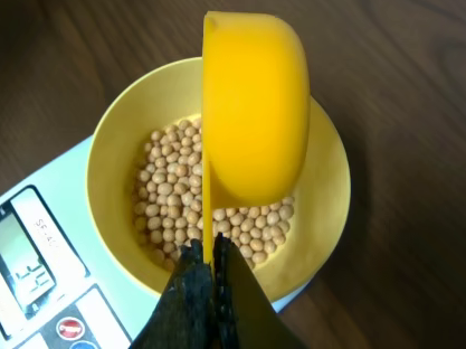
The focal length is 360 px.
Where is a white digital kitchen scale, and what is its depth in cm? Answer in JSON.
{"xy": [58, 298], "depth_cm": 19.9}
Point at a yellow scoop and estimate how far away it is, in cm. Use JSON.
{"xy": [256, 85], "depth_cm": 9.7}
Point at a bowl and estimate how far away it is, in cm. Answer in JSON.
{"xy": [160, 98], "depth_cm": 19.3}
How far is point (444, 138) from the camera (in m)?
0.267
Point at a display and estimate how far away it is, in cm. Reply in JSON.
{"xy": [30, 281], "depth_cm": 20.3}
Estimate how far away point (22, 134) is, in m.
0.258
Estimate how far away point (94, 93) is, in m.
0.272
